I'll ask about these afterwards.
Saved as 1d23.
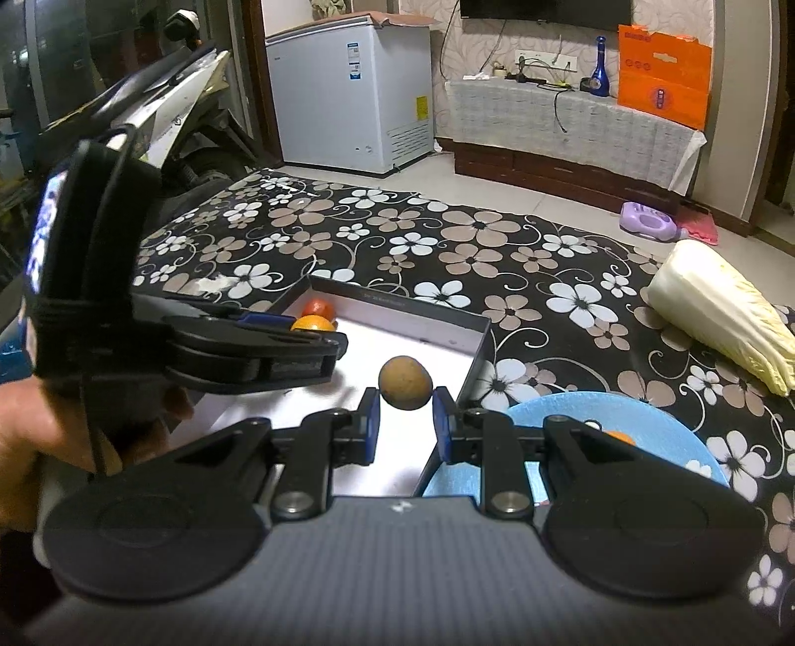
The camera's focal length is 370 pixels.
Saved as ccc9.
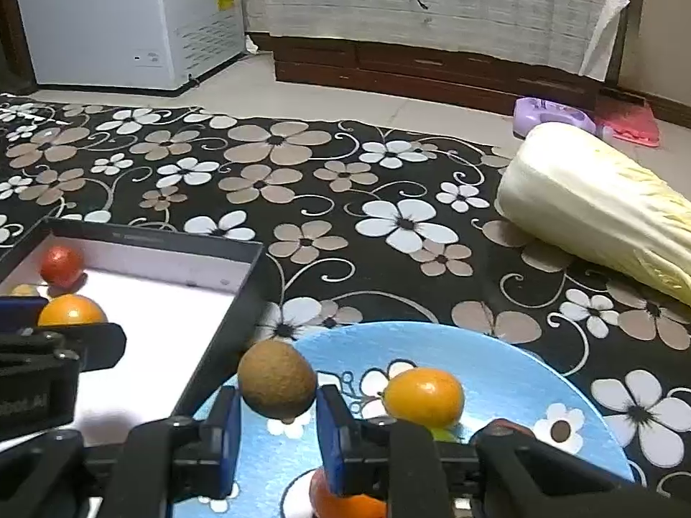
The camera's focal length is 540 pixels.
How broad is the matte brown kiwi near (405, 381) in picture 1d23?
2.4 cm
